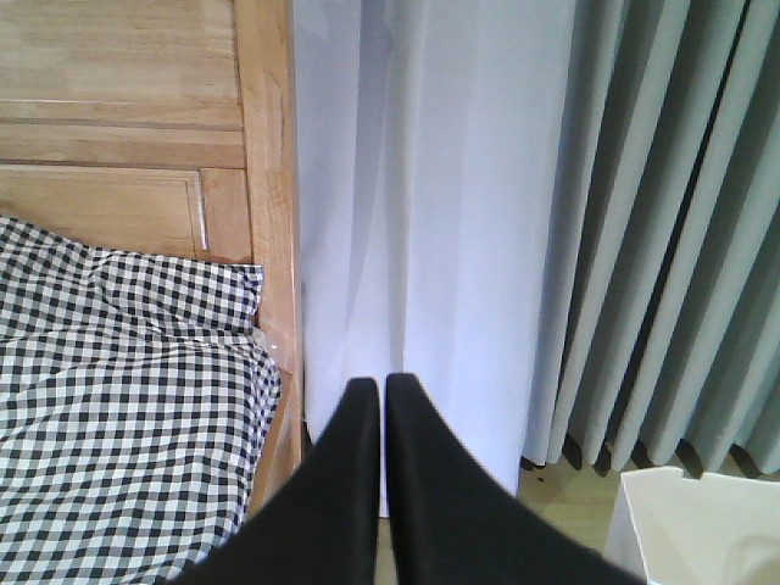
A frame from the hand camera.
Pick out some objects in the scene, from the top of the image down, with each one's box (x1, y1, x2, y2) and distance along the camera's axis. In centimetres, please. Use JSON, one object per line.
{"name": "wooden bed frame", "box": [0, 0, 302, 513], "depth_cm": 81.0}
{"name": "white curtain", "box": [294, 0, 575, 492], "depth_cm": 88.5}
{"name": "white curtain", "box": [525, 0, 780, 472], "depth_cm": 122.7}
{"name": "black white checkered cloth", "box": [0, 217, 279, 584], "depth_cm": 70.4}

